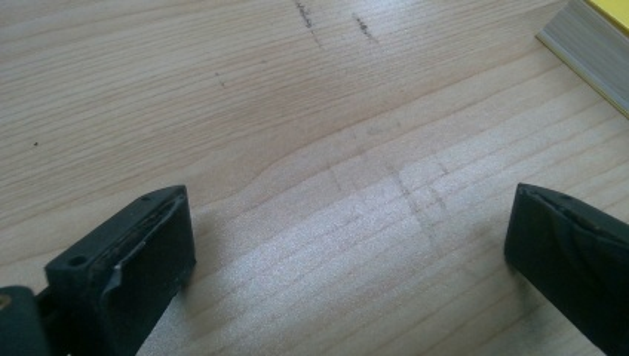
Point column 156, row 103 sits 12 cm from the camera.
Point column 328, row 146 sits 11 cm from the camera.
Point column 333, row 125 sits 12 cm from the camera.
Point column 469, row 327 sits 9 cm from the camera.
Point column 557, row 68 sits 13 cm from the camera.
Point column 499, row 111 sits 12 cm from the camera.
